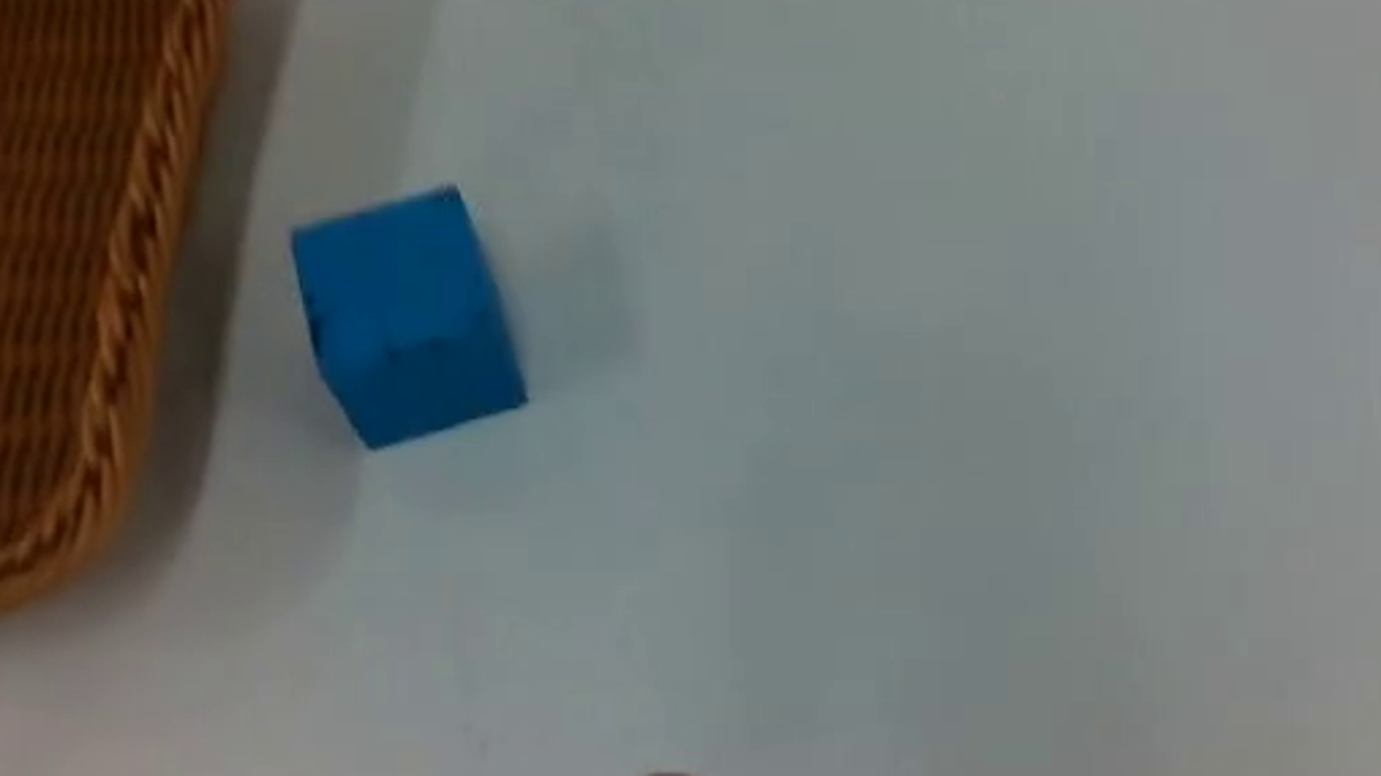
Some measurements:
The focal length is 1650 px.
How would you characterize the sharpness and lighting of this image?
Slightly blurry and dimly lit.
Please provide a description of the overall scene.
A blue cube rests on a plain, pale surface. Part of a brown woven basket with a braided rim is visible along the left edge. The rest of the surface is largely empty, with soft shadows across it.
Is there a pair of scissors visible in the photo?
No, there are no scissors in view.
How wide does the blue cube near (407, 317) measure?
The blue cube near (407, 317): about 0.052 m.
